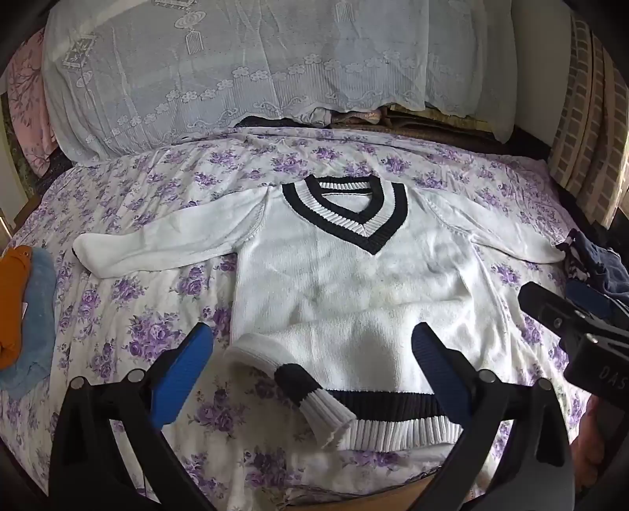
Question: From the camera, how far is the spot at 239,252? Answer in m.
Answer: 0.302

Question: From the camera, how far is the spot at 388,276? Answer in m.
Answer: 0.281

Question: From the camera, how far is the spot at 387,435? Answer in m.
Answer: 0.152

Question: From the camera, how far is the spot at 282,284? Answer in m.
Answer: 0.278

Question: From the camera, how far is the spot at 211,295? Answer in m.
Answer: 0.273

